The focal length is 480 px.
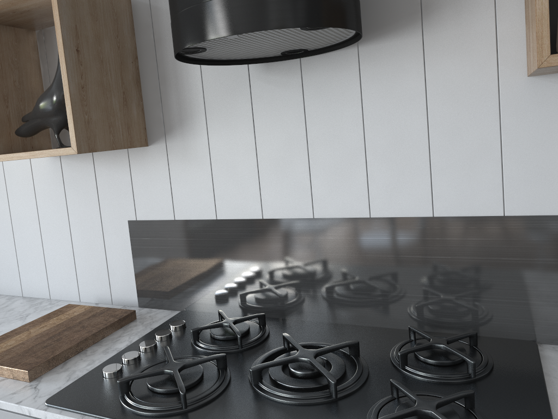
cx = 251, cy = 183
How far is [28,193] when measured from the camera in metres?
1.79

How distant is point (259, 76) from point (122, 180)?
589mm

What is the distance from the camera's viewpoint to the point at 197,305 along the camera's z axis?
1.52 m

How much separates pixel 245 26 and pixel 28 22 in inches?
39.6

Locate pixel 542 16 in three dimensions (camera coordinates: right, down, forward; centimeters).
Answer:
(49, -28, 82)

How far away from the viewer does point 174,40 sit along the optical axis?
1012 mm

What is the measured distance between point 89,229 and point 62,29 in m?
0.72

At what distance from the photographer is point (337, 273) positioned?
130 centimetres

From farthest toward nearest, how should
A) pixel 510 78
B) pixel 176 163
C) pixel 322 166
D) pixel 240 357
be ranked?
pixel 176 163
pixel 322 166
pixel 240 357
pixel 510 78

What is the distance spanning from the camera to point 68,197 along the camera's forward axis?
1702mm

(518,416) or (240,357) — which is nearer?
(518,416)

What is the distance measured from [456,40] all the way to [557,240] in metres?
0.50

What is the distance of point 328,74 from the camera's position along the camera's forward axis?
1236 millimetres

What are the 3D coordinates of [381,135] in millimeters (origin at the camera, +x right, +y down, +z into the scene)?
(324, -120, 1198)

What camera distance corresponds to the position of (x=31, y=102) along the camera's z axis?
5.36 ft

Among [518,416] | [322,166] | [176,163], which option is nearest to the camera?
[518,416]

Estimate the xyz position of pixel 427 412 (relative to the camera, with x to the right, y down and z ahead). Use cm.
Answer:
(30, 39, 82)

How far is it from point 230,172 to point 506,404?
86 cm

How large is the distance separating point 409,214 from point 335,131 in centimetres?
28

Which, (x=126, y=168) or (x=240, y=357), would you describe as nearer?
(x=240, y=357)

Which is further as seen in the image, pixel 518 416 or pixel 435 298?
pixel 435 298

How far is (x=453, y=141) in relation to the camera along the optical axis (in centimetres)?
113

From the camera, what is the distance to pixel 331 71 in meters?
1.23
